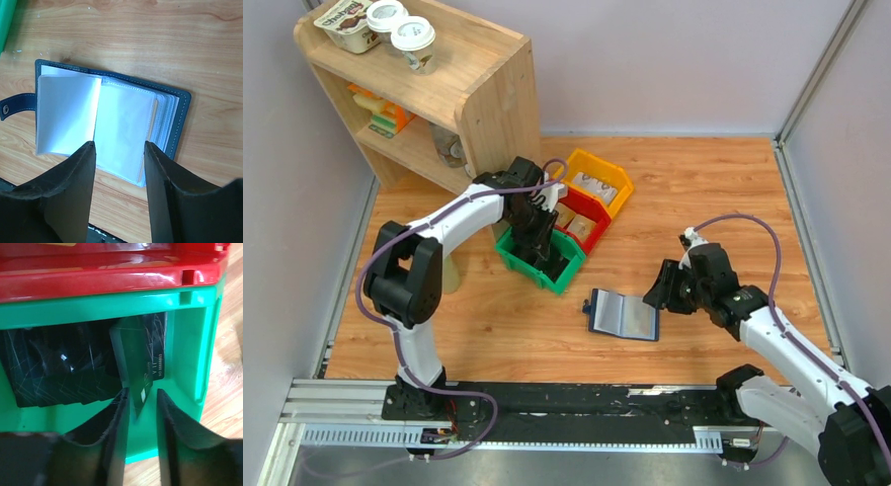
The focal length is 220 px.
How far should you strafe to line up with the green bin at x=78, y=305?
2.6 centimeters to the left.
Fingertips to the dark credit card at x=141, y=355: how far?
3.0 centimeters.
